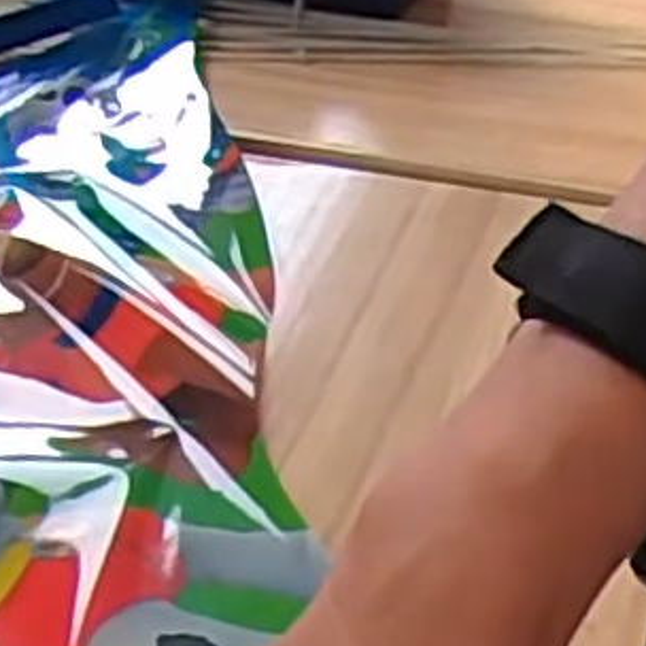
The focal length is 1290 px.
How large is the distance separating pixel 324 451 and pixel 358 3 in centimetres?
26.1

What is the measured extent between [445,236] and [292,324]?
7.2 centimetres

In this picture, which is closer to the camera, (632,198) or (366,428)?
(632,198)

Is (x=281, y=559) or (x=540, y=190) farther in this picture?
(x=540, y=190)

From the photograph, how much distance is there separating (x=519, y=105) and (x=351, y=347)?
0.148 metres

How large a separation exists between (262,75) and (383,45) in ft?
0.193

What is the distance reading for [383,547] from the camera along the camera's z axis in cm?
26.5

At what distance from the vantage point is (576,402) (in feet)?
0.823

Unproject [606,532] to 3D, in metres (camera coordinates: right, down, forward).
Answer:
(0.055, 0.041, 0.250)

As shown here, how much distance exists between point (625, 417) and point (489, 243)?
265 mm

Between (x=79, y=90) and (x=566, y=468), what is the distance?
41.8 cm

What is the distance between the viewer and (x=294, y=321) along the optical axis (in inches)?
19.41

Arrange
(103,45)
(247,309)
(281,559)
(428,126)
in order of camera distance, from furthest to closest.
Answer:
(103,45)
(428,126)
(247,309)
(281,559)

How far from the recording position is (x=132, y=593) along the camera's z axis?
1.360 feet

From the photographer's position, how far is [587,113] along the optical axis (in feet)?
1.794

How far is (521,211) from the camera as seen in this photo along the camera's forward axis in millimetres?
519

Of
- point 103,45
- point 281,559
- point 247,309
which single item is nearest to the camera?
point 281,559

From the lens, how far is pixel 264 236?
52.1cm

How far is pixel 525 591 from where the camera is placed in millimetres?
247

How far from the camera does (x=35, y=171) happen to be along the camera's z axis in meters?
0.564

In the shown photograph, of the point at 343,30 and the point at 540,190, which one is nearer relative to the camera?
the point at 540,190

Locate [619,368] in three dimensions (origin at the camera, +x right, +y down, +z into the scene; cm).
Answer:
(5.8, 0.9, 25.2)

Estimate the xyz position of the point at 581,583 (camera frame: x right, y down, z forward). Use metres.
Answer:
(0.050, 0.051, 0.250)
